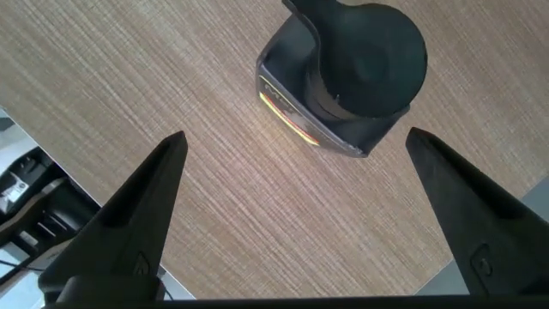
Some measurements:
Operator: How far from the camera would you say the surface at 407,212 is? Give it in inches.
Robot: The surface at 407,212 sits about 8.5 in away.
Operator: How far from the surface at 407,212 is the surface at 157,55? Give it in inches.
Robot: About 8.6 in.
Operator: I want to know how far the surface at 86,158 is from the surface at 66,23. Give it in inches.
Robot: 3.7 in or so.
